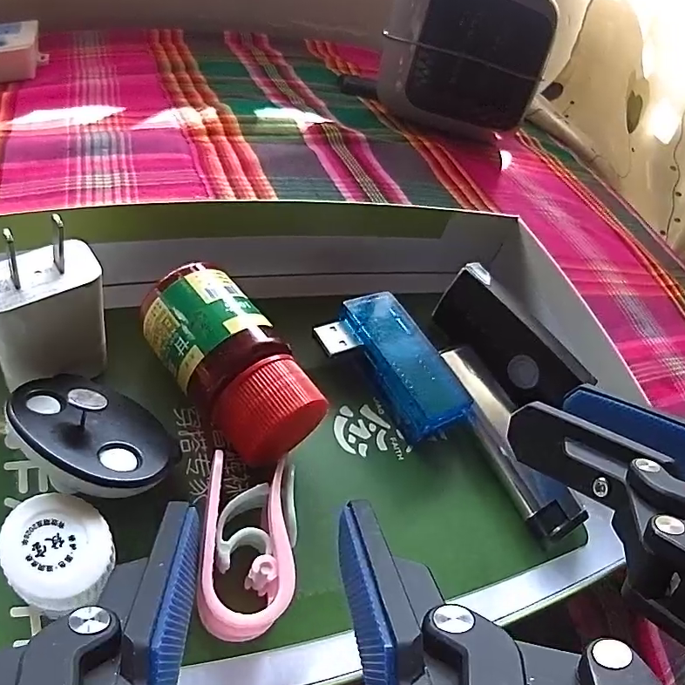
the pink clip seen at (273, 571)/the red-capped bottle seen at (205, 331) closer to camera ... pink clip
range the pink clip seen at (273, 571) to the white charger seen at (45, 308) (inches) ... 3
width of the red-capped bottle seen at (205, 331) in scene (inches) ... 1
